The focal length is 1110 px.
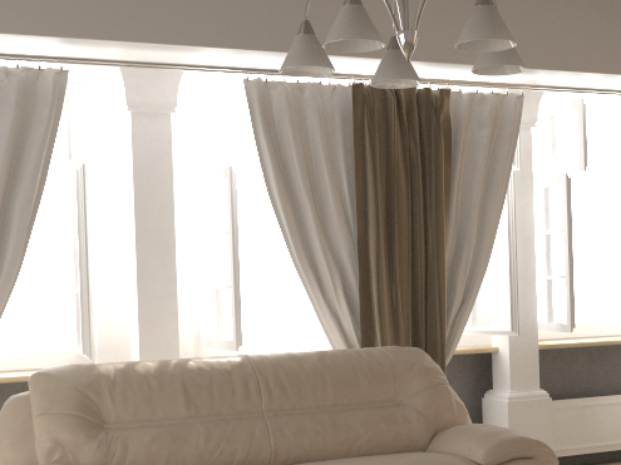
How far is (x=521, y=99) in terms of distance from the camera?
237 inches

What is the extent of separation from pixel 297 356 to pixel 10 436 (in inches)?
48.2

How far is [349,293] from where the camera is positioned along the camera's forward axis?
5.66m

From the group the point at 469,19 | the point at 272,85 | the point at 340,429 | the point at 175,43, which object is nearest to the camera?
the point at 469,19

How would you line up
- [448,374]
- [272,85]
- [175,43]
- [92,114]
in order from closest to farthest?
[175,43]
[272,85]
[92,114]
[448,374]

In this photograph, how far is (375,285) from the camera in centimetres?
550

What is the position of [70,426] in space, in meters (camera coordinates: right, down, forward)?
(-0.90, 0.74, 4.28)

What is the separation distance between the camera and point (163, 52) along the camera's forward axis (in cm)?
533

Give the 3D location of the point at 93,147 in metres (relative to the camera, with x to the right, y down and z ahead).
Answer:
(-1.12, -0.44, 5.94)

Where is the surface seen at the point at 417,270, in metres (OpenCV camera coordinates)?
(0.55, 0.19, 5.69)

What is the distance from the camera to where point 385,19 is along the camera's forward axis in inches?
219

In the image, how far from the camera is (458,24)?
18.8 ft

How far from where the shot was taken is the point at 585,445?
6.76 metres

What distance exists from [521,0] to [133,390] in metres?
2.93

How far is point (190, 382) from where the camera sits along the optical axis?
456cm

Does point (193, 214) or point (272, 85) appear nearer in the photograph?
point (272, 85)

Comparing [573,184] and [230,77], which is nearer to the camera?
[230,77]

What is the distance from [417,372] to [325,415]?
494 millimetres

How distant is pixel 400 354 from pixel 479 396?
6.00ft

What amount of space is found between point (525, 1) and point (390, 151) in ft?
3.61

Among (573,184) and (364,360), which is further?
(573,184)

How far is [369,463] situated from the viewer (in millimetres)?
4303

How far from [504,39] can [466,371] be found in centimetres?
395
